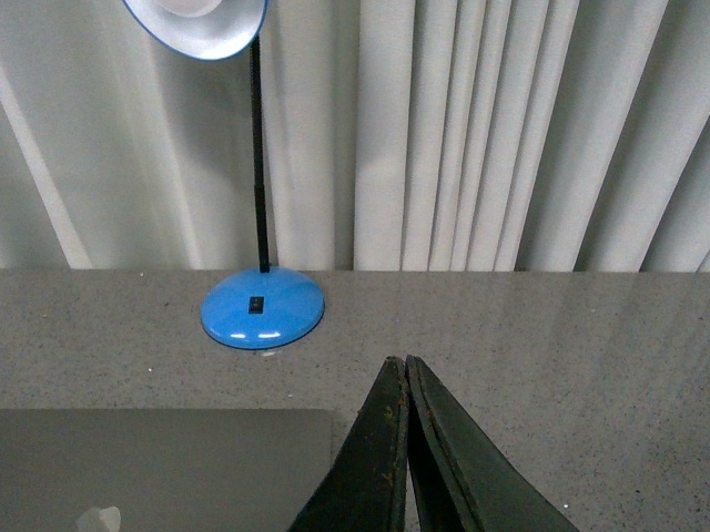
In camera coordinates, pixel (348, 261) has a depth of 0.606 m.
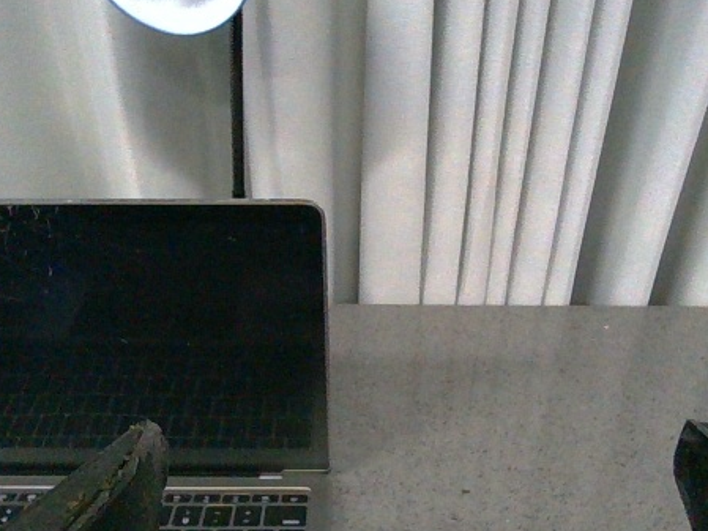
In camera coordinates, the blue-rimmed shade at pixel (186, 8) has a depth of 0.398 m.
